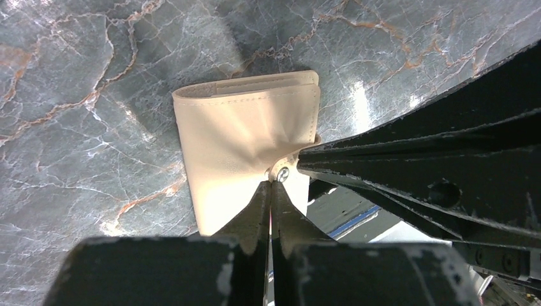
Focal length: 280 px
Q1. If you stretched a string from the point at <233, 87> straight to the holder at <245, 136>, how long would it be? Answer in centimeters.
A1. 2.5 cm

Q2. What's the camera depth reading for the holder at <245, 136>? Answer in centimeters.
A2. 14.0 cm

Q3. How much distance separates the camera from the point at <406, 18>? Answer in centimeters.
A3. 16.3 cm

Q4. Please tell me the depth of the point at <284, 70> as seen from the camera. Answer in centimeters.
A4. 15.0 cm

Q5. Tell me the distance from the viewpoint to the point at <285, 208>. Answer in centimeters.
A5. 10.5 cm

